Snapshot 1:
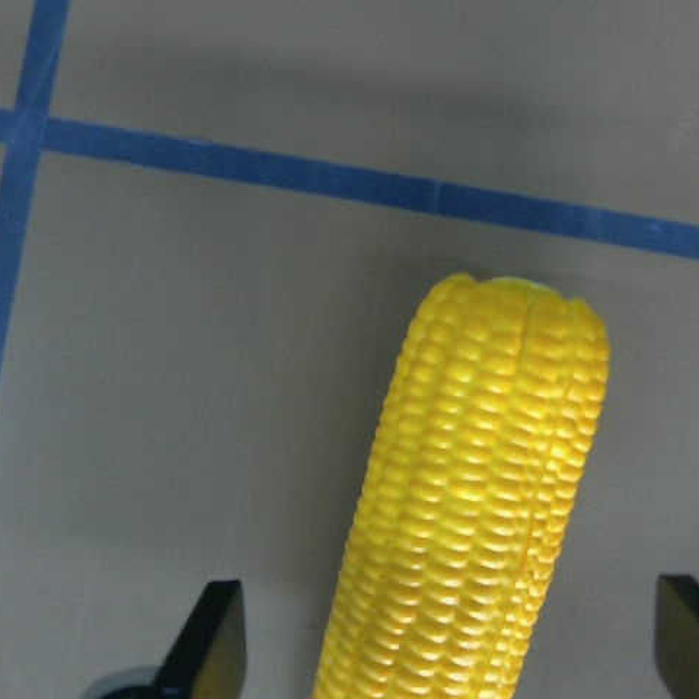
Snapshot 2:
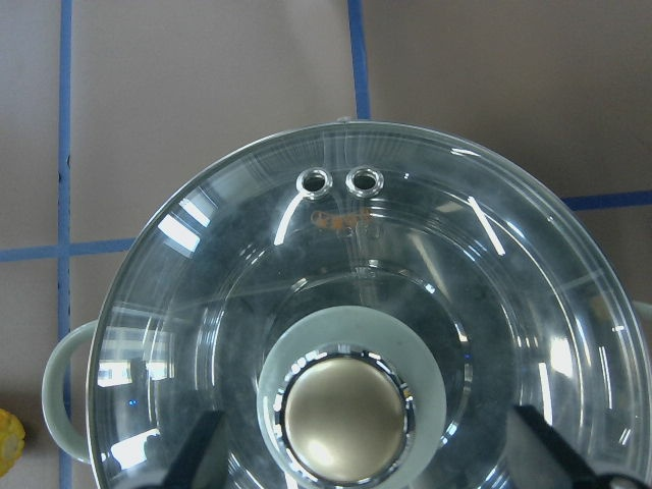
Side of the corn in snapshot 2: left.
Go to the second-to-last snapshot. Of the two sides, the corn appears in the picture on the right.
